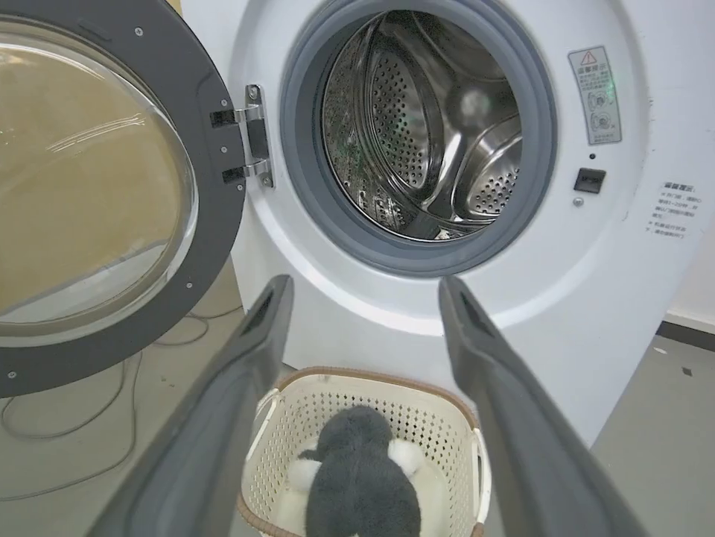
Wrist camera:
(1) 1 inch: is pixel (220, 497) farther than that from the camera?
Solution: yes
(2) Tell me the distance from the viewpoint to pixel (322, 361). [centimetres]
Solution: About 67.4 centimetres from the camera.
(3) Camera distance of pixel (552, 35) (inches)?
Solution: Somewhere near 11.8 inches.
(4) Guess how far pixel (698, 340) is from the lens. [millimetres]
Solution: About 788 millimetres from the camera.
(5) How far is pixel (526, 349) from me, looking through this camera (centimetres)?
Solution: It's about 43.7 centimetres away.
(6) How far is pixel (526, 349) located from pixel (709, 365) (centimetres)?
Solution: About 65.9 centimetres apart.
